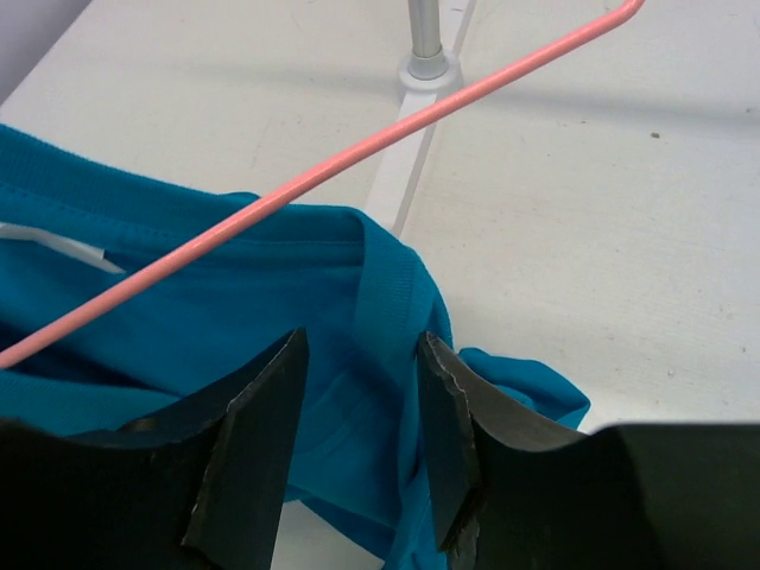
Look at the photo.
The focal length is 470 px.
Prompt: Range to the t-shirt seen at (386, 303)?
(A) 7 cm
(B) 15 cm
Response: B

